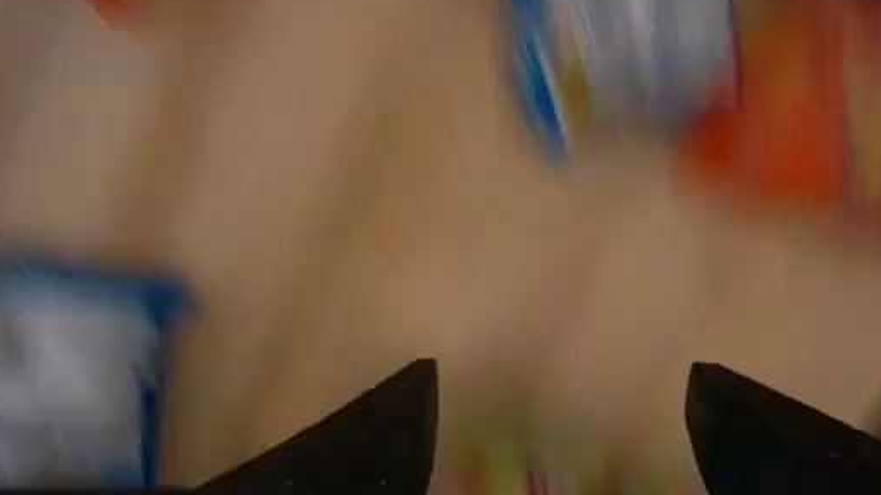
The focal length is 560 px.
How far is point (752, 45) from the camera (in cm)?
26.3
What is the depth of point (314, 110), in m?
0.258
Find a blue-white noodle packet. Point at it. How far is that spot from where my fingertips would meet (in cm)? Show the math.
Where the fingertips would meet: pixel (568, 387), depth: about 11.0 cm
Blue-white noodle packet: pixel (67, 322), depth: about 23.3 cm
Forward = object depth - fingertip depth = 23.3 - 11.0 = 12.3 cm
Right of the fingertips: about -20.0 cm
Down from the fingertips: about -0.6 cm
Distance = sqrt(forward^2 + right^2 + down^2) = sqrt(12.3^2 + (-20.0)^2 + (-0.6)^2) = 23.5 cm
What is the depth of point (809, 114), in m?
0.257
